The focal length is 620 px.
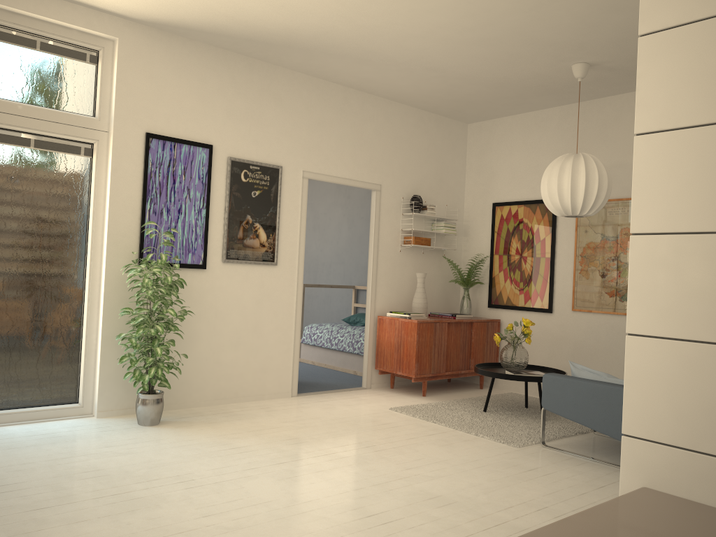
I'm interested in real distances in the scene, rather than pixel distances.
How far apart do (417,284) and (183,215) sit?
2699mm

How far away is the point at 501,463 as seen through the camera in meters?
3.83

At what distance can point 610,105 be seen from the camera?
5.76 meters

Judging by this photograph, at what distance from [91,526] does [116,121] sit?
292 centimetres

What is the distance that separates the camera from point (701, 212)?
0.55 m

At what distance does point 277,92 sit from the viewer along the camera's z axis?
539cm

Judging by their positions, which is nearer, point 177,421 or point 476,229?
point 177,421

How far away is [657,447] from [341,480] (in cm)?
300

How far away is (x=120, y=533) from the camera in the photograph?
8.40ft

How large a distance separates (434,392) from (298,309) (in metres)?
1.64

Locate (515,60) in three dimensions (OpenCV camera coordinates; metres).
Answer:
(1.26, -1.63, 4.97)

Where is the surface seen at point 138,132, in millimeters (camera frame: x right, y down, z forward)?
(-1632, -976, 4603)

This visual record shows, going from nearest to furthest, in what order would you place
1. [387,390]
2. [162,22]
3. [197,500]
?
[197,500], [162,22], [387,390]

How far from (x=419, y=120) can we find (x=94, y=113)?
10.8 feet

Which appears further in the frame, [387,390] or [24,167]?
[387,390]

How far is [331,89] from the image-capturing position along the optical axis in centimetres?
577

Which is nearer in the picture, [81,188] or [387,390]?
[81,188]

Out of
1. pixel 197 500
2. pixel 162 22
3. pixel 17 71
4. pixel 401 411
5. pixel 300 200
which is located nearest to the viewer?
pixel 197 500

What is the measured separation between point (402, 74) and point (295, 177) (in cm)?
131

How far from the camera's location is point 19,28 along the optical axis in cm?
417

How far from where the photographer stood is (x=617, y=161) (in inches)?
224

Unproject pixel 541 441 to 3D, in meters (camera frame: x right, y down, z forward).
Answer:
(1.26, 1.22, 4.27)

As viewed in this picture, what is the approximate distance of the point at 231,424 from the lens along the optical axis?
447cm
